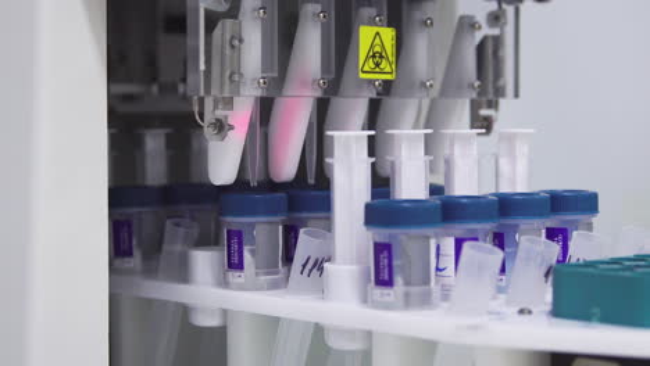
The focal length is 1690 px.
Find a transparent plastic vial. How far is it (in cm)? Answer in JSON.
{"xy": [402, 253], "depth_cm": 78.7}
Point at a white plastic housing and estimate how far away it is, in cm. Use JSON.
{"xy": [207, 277], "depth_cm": 89.5}
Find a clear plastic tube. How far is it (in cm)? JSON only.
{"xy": [475, 279], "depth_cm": 77.0}
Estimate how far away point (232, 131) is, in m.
0.861
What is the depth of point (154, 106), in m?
1.103
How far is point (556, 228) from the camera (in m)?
0.874
